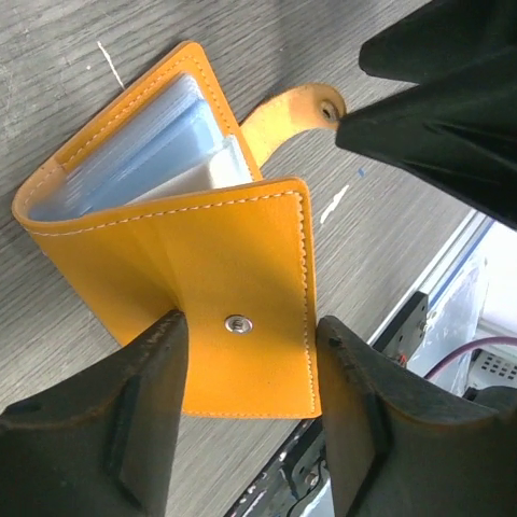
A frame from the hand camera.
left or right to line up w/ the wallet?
Left.

